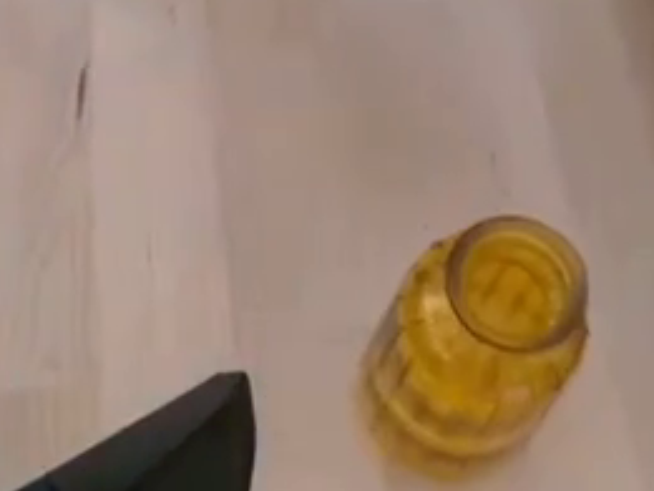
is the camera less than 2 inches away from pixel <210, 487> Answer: No.
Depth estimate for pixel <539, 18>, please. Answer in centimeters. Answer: 37.5 centimeters.
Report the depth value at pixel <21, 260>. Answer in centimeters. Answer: 31.7 centimeters.
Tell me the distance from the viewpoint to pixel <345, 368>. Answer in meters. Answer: 0.301 meters.
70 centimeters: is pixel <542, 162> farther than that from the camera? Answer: No.
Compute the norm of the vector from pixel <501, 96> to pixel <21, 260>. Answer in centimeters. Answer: 20.4 centimeters.
